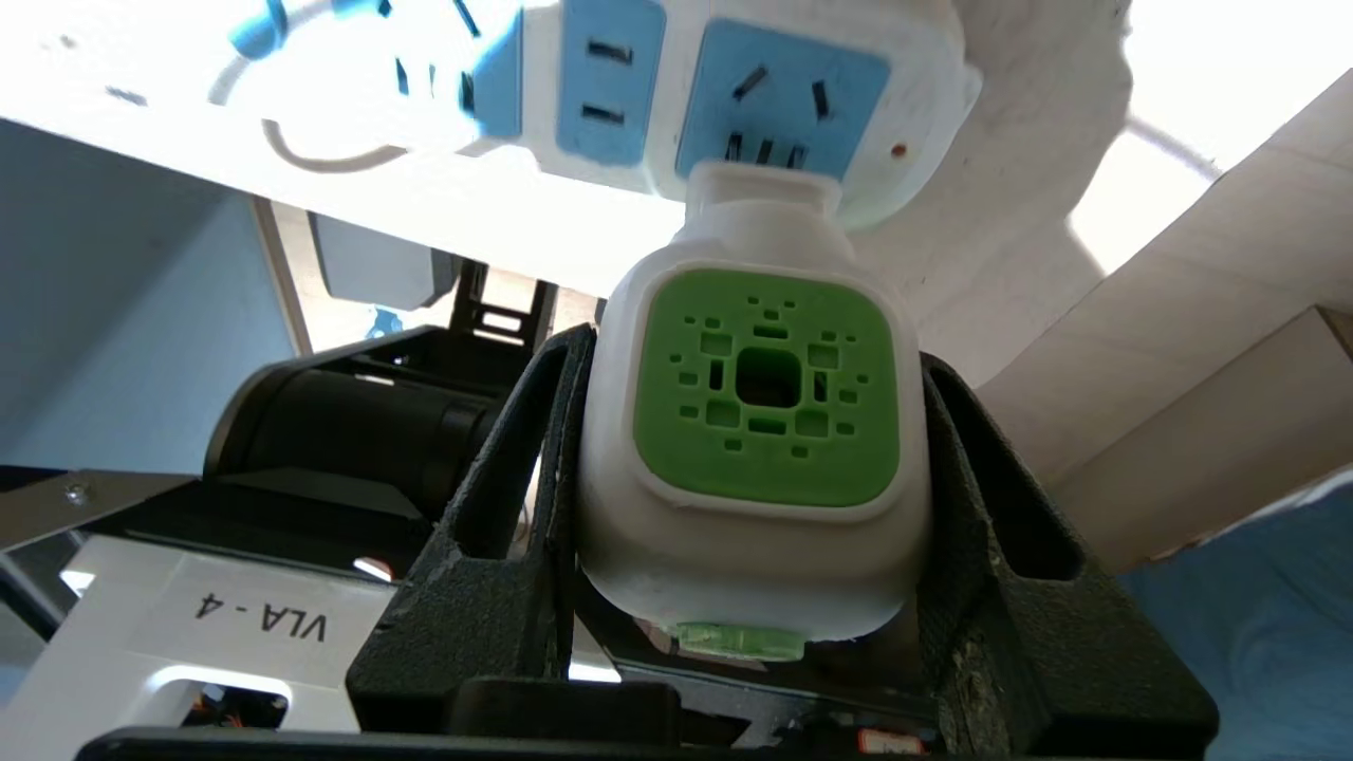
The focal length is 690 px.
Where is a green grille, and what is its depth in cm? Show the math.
Location: (767, 382)
Edges: (640, 373), (896, 403)
Size in the image = √((896 - 640)² + (403 - 373)²) = 258 px
Real size ≈ 4.0 cm
Depth = focal length · real size / size in the image = 690 · 4.0 / 258 = 10.7 cm
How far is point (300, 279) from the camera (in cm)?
132.5
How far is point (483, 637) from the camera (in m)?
0.08
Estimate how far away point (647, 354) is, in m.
0.10
